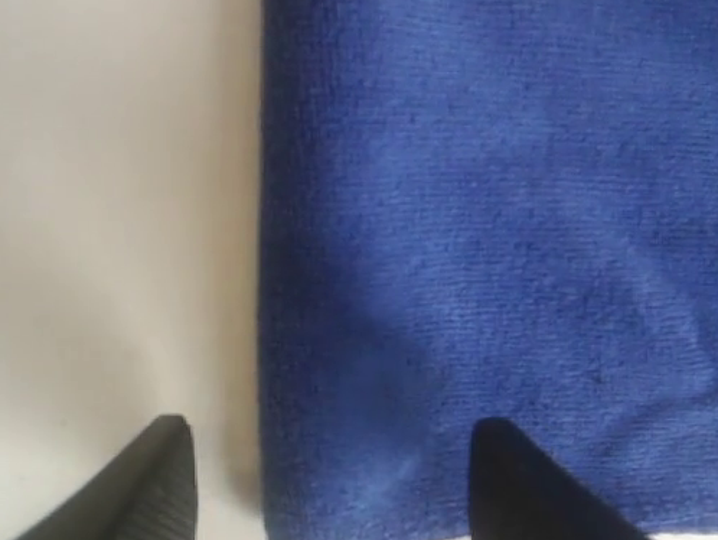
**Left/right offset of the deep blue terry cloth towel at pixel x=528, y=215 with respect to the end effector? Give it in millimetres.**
right by 37

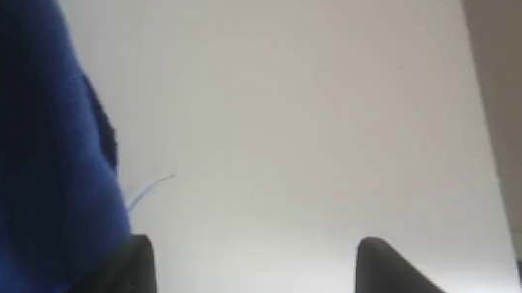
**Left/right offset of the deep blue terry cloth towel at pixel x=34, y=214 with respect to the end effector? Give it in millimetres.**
left by 69

